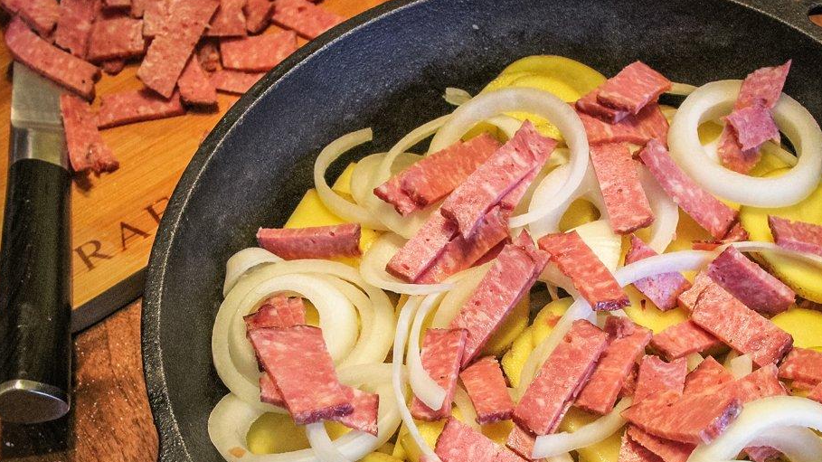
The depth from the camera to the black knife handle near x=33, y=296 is 21.1 inches.
